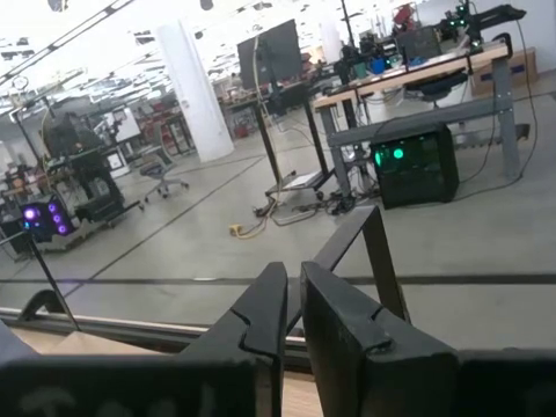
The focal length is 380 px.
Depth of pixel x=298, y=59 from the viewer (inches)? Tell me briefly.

From where the picture was taken, pixel x=298, y=59 is about 113.4 inches away.

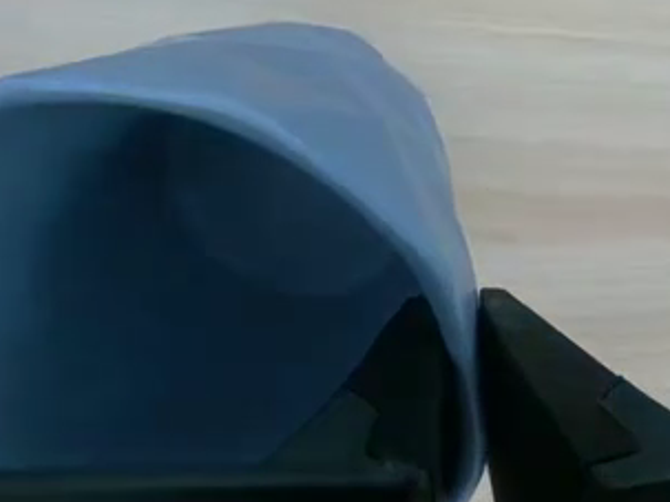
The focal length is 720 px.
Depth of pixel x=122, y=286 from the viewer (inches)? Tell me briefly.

From where the picture was taken, pixel x=122, y=286 is about 6.1 inches away.

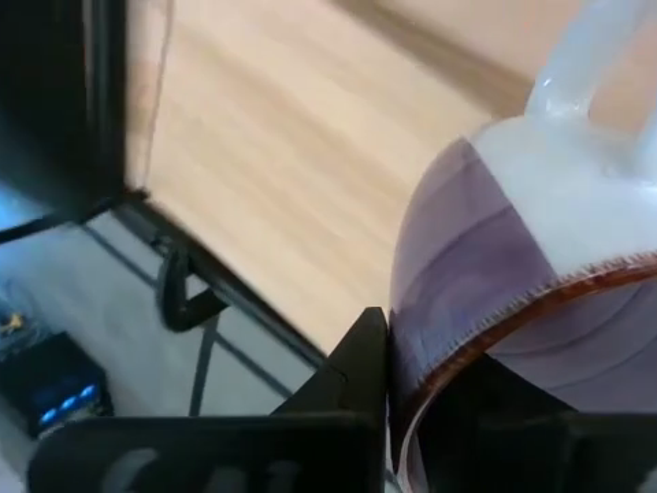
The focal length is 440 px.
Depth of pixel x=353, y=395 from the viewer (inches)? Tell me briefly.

From where the picture was taken, pixel x=353, y=395 is about 2.5 inches away.

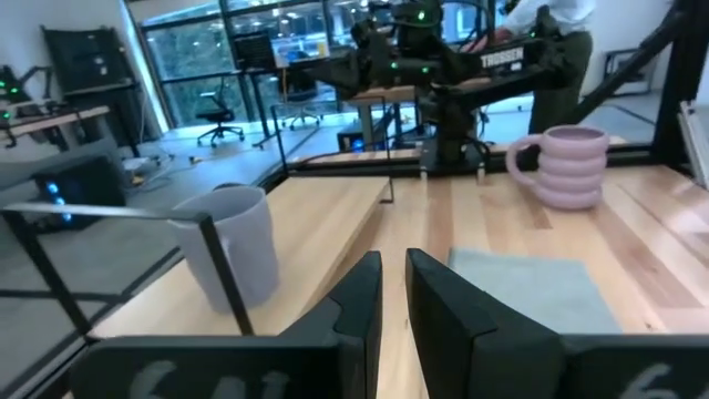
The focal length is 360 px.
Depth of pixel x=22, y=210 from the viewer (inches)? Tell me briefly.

From where the picture was taken, pixel x=22, y=210 is about 10.9 inches away.

